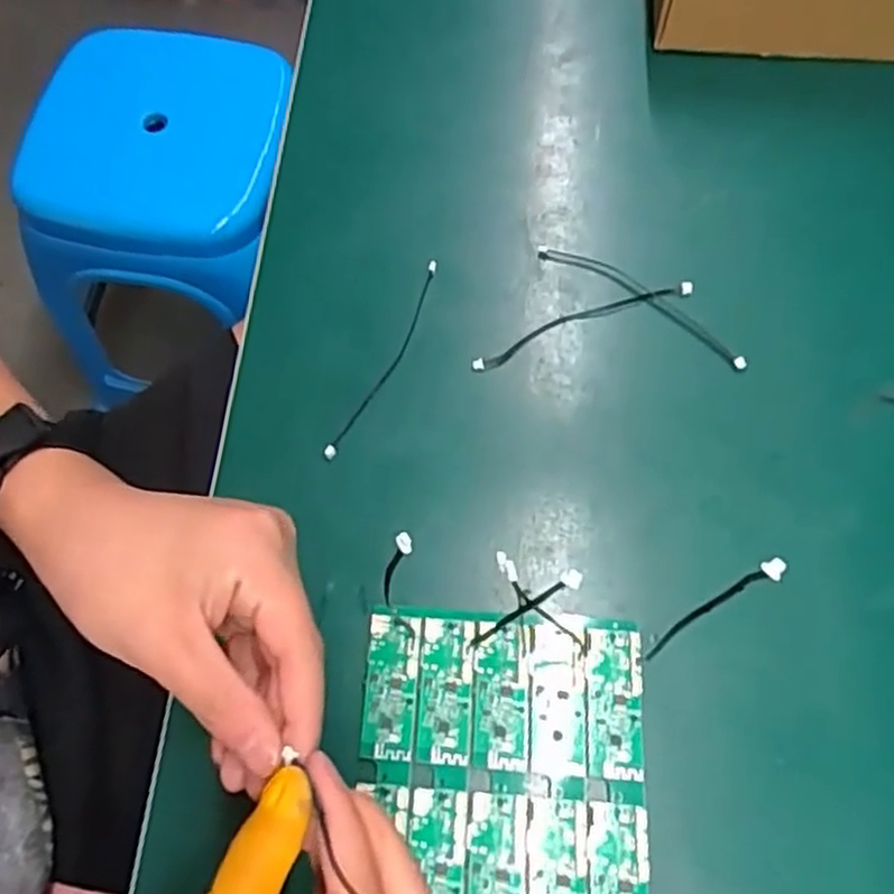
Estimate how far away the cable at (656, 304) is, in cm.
43.8
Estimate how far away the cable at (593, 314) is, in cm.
43.4
